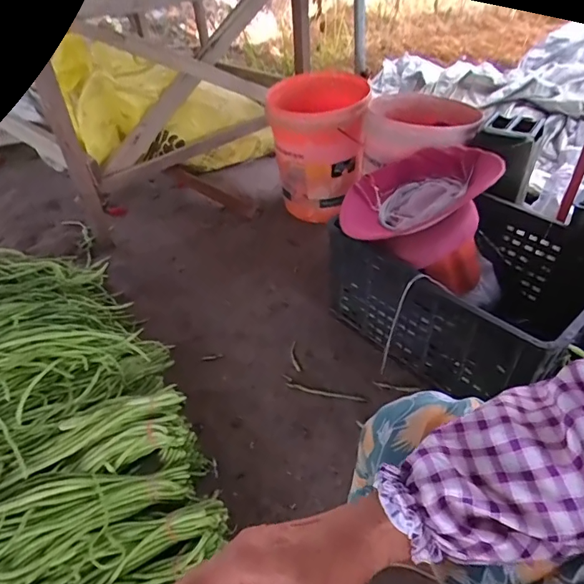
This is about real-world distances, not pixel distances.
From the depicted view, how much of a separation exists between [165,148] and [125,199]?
27.5 cm

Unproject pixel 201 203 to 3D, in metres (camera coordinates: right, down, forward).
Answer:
(-0.327, -0.318, 1.610)

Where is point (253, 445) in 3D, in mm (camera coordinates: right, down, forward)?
(-75, 294, 857)

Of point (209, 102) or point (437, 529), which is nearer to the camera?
point (437, 529)

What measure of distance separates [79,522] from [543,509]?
634mm

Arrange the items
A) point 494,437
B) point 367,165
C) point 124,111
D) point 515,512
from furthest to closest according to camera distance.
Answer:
point 124,111
point 367,165
point 494,437
point 515,512

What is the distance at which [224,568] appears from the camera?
25.5cm

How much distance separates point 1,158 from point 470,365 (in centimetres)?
199.1

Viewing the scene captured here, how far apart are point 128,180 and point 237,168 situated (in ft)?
1.32

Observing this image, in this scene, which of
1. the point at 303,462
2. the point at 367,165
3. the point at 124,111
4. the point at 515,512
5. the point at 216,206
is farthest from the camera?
the point at 216,206

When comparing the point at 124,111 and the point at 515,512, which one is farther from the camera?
the point at 124,111

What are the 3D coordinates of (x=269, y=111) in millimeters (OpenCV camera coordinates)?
(-63, -517, 1279)

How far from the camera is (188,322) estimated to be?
3.767 ft

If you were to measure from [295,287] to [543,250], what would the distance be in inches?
24.08

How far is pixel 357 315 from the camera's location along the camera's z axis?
105.1cm

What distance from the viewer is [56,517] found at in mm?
645

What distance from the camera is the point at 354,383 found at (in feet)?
3.19

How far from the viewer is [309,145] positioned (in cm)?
125.3

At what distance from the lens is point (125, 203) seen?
64.53 inches

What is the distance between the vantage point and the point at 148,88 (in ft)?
4.26

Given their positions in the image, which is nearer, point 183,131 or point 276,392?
point 276,392

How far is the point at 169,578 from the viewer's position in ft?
2.05

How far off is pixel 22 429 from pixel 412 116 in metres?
1.33
